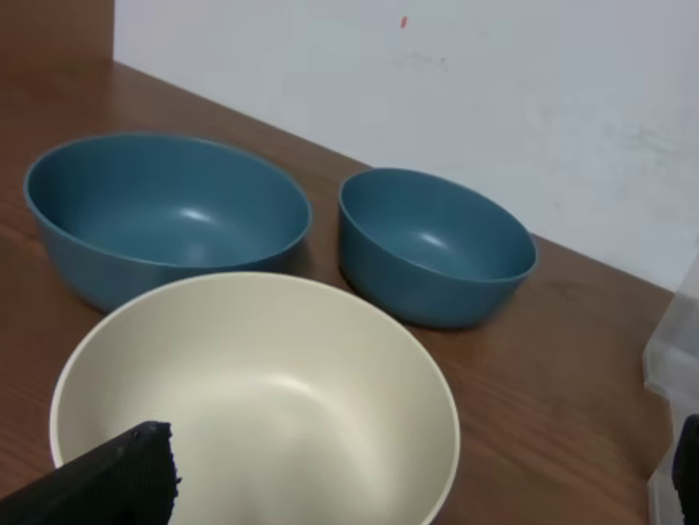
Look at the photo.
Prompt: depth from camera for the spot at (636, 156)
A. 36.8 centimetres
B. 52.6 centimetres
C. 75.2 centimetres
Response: B. 52.6 centimetres

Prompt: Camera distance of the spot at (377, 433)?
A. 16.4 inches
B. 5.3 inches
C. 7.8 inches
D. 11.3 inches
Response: D. 11.3 inches

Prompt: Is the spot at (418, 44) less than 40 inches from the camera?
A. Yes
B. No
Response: A. Yes

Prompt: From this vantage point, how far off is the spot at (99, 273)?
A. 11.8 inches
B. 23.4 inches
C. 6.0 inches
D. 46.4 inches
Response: A. 11.8 inches

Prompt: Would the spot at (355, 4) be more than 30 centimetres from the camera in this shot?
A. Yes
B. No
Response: A. Yes

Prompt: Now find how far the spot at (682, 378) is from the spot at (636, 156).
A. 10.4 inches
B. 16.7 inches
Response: A. 10.4 inches

